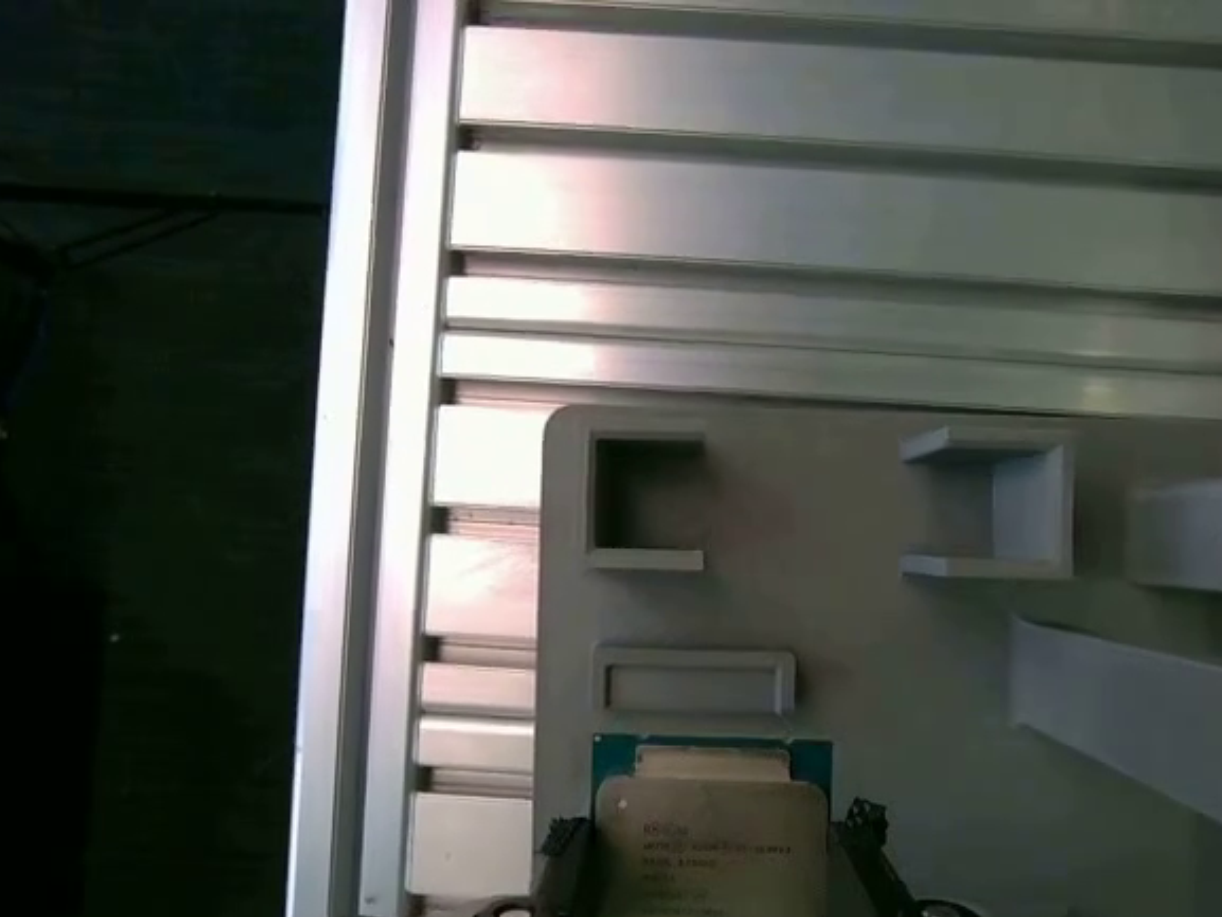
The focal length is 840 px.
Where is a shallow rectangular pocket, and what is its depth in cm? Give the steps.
Pixel: (693, 685)
Endpoints: (596, 679), (795, 685)
Apparent size = √((795 - 596)² + (685 - 679)²) = 199 px
Physical size ≈ 5.6 cm
Distance = focal length × physical size / apparent size = 840 × 5.6 / 199 = 23.6 cm
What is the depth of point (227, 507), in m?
1.092
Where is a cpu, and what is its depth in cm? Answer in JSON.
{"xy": [704, 892], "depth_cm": 15.2}
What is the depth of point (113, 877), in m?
1.082
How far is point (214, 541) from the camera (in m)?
1.091
